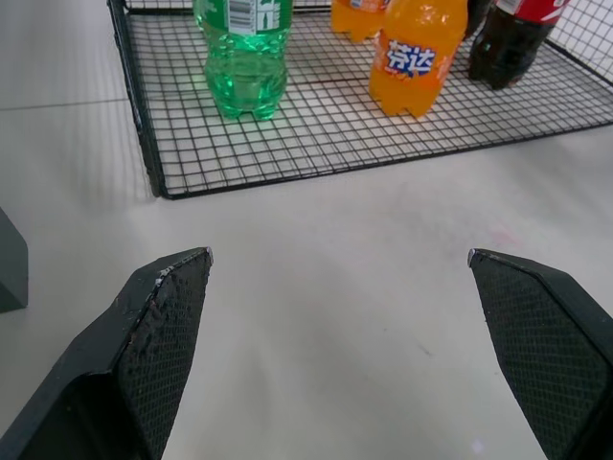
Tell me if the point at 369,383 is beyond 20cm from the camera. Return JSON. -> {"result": false}
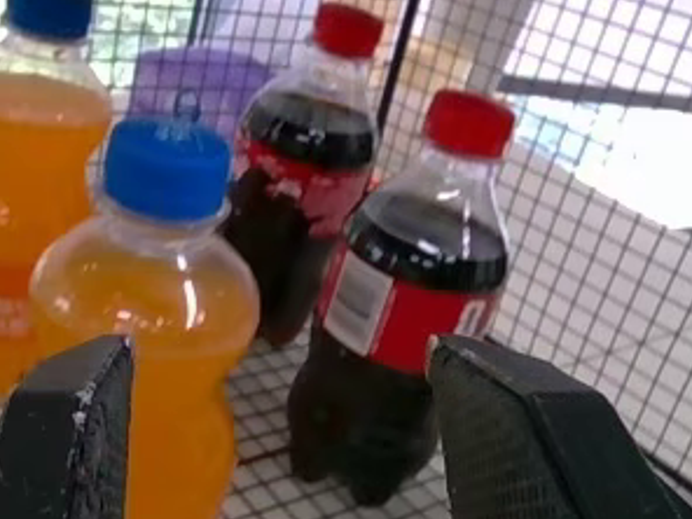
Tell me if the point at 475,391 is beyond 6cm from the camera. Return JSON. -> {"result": true}
